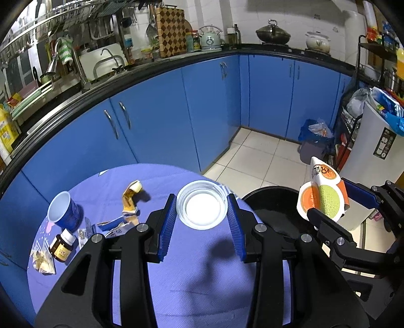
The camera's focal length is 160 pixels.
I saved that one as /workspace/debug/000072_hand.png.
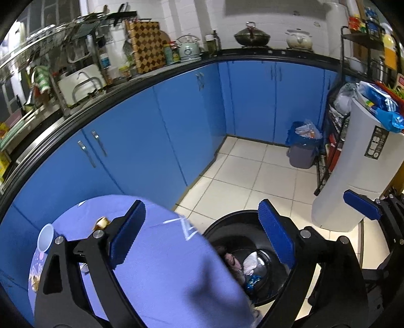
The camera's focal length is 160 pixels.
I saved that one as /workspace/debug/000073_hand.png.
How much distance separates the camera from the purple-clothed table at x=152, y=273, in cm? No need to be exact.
20
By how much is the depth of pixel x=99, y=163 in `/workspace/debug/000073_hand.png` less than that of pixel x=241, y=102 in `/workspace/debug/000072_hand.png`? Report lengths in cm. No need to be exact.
84
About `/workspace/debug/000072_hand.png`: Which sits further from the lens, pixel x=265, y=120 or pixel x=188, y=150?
pixel x=265, y=120
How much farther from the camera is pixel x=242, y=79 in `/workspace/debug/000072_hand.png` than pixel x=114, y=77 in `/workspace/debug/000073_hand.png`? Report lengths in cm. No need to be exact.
34
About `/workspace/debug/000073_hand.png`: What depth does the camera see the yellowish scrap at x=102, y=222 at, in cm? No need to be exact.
24
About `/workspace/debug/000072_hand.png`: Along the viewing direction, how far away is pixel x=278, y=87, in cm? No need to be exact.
103
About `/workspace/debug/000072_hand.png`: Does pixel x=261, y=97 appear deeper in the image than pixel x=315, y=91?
Yes.
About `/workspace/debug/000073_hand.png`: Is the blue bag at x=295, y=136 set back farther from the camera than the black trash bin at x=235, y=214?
Yes.
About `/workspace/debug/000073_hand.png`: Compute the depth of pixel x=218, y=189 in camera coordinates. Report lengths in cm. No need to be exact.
108
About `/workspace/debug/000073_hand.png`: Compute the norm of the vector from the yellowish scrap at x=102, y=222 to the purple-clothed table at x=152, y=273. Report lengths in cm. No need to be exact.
13
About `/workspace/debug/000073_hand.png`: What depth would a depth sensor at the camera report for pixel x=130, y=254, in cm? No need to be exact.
23
